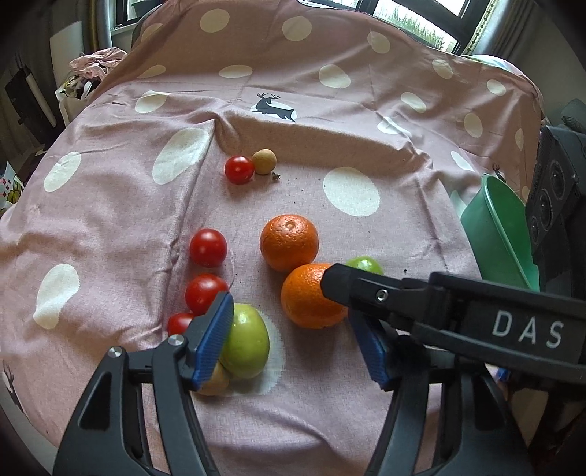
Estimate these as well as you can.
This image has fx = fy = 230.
Input: Which vertical edge of the picture, right or left, is nearest to the pink spotted cloth at (383, 129)?
Output: right
Input: If a fog effect that thickens with distance were added to this image, which of the small tan fruit at (265, 159) or the green fruit at (245, 352) would stay more clearly visible?
Output: the green fruit
